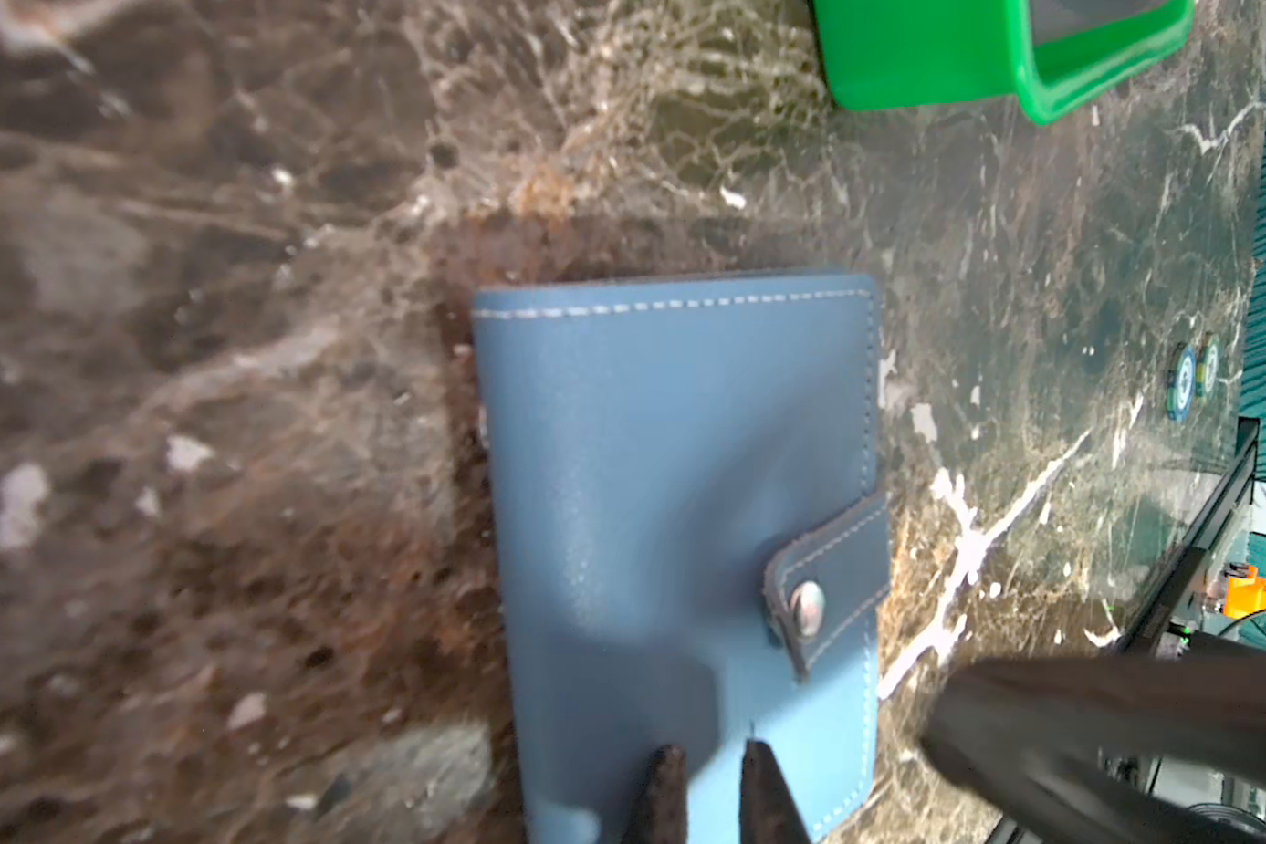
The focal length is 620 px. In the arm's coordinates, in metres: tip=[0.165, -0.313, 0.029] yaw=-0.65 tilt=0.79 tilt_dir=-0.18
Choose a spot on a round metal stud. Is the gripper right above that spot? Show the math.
Round metal stud: pixel (807, 598)
Spot straight below the gripper: (701, 780)
Gap right in the picture ≈ 0.022 m
Gap up in the picture ≈ 0.022 m
Picture right, in the arm's axes = (cos(yaw), sin(yaw)) = (cos(-0.65), sin(-0.65)) = (0.796, -0.605)
Picture up, in the arm's axes = (-sin(yaw), cos(yaw)) = (0.605, 0.796)
Move = gap right · picture right + gap up · picture up = 0.022 · (0.796, -0.605) + 0.022 · (0.605, 0.796) = (0.031, 0.004) m
Target = tip + move = (0.165, -0.313) + (0.031, 0.004) = (0.196, -0.309) m
Length of the move = √(0.031² + 0.004²) = 0.031 m
Lined up (within 0.02 m)? 0.031 ≥ 0.02, so no
